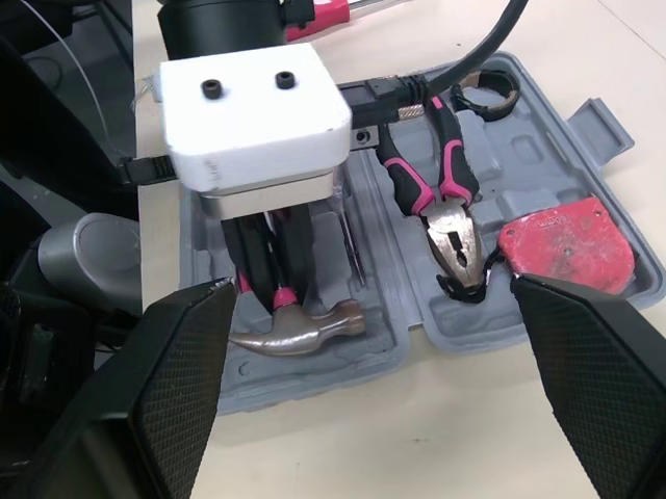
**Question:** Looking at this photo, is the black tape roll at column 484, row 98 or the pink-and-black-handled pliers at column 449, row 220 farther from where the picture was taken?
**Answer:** The black tape roll

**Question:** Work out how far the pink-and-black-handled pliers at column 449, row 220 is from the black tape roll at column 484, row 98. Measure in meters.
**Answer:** 0.11 m

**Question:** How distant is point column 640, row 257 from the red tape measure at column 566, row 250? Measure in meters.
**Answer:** 0.04 m

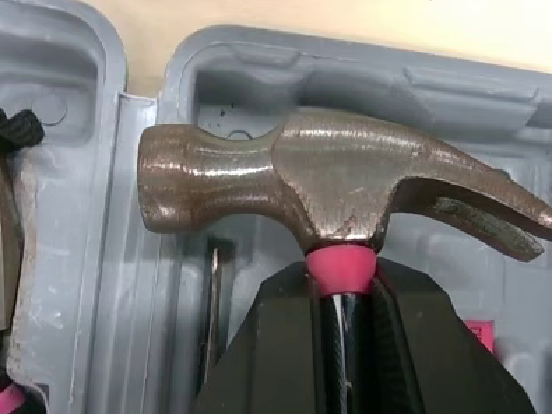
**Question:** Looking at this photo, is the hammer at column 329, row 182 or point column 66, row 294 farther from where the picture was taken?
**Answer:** Point column 66, row 294

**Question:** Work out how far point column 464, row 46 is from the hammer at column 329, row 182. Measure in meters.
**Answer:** 0.08 m

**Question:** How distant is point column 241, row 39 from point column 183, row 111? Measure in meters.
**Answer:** 0.02 m

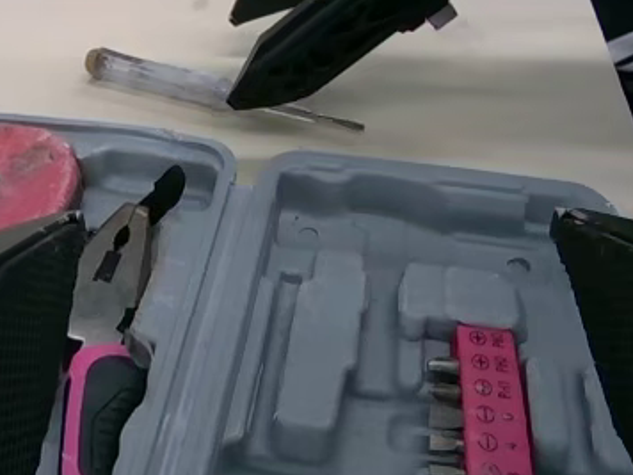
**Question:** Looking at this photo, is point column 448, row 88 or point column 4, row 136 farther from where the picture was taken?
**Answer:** Point column 448, row 88

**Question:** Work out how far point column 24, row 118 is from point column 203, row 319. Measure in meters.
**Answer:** 0.12 m

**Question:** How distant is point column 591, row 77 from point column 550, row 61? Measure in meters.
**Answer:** 0.02 m

